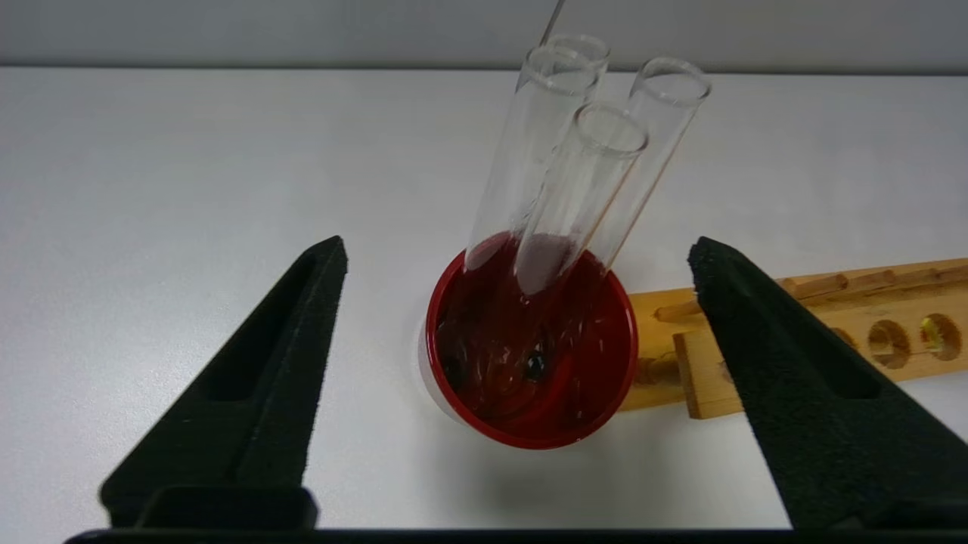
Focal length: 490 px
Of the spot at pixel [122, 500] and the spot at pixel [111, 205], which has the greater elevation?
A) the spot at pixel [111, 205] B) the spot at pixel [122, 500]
B

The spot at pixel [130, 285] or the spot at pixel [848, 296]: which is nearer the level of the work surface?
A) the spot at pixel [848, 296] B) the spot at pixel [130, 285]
B

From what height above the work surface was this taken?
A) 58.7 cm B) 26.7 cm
B

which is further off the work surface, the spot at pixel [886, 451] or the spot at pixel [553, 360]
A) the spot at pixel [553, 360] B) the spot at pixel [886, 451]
B

